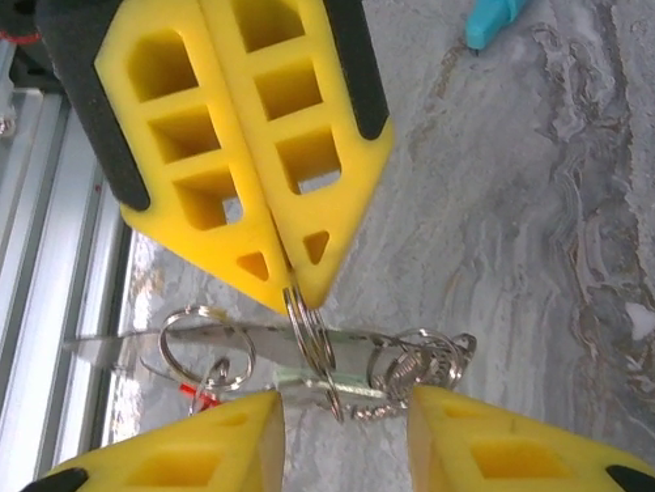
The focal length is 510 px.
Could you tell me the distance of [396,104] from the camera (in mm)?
338

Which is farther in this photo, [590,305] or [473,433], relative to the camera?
[590,305]

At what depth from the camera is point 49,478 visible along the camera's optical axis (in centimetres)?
6.6

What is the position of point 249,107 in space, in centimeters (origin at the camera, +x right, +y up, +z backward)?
(-1.4, 2.4, -8.8)

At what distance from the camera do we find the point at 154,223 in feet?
0.307

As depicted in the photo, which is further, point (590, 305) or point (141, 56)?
point (590, 305)

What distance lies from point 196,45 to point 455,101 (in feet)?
0.938

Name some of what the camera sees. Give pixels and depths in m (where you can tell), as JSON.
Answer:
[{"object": "keyring", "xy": [315, 330]}, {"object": "keys", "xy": [132, 350], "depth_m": 0.274}]

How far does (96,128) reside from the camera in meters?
0.088

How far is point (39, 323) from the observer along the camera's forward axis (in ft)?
0.909

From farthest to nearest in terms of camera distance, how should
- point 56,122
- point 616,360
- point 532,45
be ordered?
point 532,45 > point 56,122 > point 616,360

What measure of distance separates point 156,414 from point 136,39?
8.70 inches

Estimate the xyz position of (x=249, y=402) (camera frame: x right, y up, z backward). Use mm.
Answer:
(-13, -26, -86)

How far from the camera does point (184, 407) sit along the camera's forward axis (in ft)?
0.867

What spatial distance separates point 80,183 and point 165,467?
27.4 cm

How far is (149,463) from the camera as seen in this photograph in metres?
0.072

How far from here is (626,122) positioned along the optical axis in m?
0.341

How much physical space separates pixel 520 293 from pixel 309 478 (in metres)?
0.153
